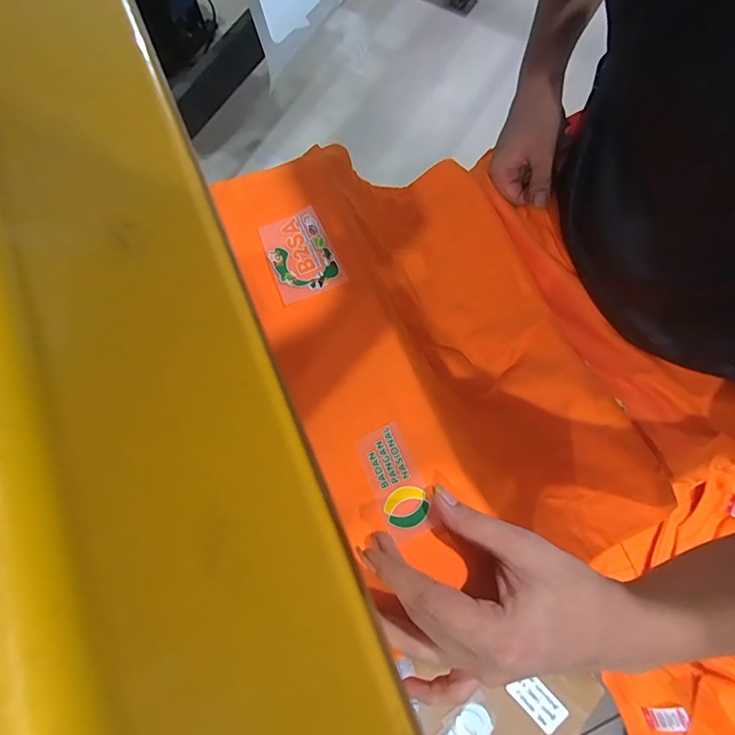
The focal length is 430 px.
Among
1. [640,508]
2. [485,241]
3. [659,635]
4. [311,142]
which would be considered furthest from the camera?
[311,142]

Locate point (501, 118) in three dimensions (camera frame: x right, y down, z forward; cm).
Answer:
(38.7, -71.2, 124.6)

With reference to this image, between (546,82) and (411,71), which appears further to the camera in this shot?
(411,71)

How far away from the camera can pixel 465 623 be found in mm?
225

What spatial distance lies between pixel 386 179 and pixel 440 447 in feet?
3.731

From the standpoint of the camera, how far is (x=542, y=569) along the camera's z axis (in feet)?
0.822

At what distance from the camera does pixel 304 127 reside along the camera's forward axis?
137.2 centimetres

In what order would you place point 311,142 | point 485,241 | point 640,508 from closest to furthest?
1. point 640,508
2. point 485,241
3. point 311,142

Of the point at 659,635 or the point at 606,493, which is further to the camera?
the point at 606,493

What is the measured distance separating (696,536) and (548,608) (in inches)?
20.21

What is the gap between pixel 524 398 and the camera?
43.5 centimetres

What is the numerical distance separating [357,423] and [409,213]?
304 mm

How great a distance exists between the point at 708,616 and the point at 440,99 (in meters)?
1.478

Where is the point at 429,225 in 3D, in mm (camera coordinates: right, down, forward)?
(73, -167, 511)

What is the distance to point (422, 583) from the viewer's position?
0.241 m

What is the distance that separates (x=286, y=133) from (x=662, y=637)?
1.487 meters

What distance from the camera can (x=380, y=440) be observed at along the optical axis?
0.309m

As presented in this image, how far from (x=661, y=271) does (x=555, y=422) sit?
6.86 inches

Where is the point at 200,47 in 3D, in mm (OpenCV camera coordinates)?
(-574, -1098, 1496)

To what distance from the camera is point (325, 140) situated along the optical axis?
4.497ft

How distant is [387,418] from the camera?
31.5 cm

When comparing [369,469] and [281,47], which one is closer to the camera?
[369,469]

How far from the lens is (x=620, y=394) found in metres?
0.427
